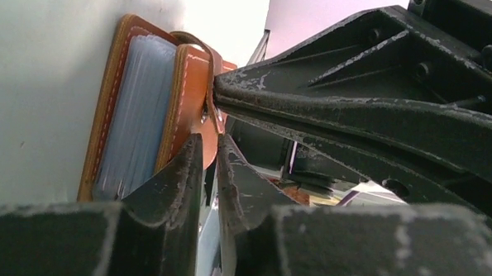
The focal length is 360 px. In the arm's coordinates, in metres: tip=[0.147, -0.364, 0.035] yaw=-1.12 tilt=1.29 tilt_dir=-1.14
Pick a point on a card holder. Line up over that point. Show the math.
Card holder: pixel (187, 121)
Where the gripper would land: (208, 139)
Error right in the image ≈ -0.008 m
Error up in the image ≈ 0.022 m
Image right, in the arm's axes = (cos(yaw), sin(yaw)) = (cos(-1.12), sin(-1.12)) = (0.436, -0.900)
Image up, in the arm's axes = (-sin(yaw), cos(yaw)) = (0.900, 0.436)
Move = error right * image right + error up * image up = -0.008 * (0.436, -0.900) + 0.022 * (0.900, 0.436) = (0.016, 0.017) m
Goal = tip + move = (0.147, -0.364) + (0.016, 0.017) = (0.163, -0.347) m
Length of the move = sqrt(0.016^2 + 0.017^2) = 0.023 m
Lined up before moving (within 0.02 m)? 0.023 >= 0.02, so no
